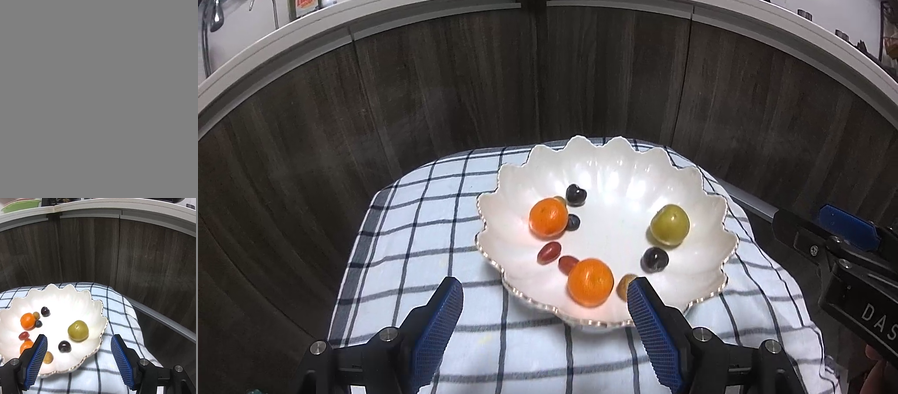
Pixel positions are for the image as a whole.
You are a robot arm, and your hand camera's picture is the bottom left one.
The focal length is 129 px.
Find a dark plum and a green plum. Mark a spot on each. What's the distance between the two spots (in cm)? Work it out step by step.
Dark plum: pixel (64, 346), depth ~ 26.6 cm
Green plum: pixel (77, 330), depth ~ 27.7 cm
Gap in the image plane ~ 4.4 cm
Depth gap = 27.7 - 26.6 = 1.1 cm
Distance = sqrt(gap in the image plane**2 + depth gap**2) = sqrt(4.4**2 + 1.1**2) = 4.5 cm
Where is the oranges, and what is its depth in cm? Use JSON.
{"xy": [27, 320], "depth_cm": 31.9}
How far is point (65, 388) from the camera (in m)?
0.212
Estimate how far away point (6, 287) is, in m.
0.569
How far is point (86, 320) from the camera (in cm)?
33.8
